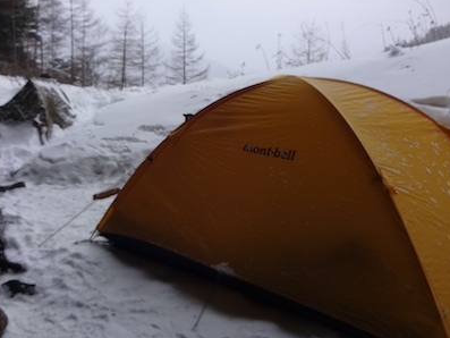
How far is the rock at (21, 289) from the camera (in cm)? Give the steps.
Endpoints: (2, 286), (34, 284)
True size ≈ 25.9 cm
Size in pixels = √((34 - 2)² + (286 - 284)²) = 32 px
Focal length ≈ 370 px
Depth = focal length · true size / size in pixels = 370 · 25.9 / 32 = 299.5 cm
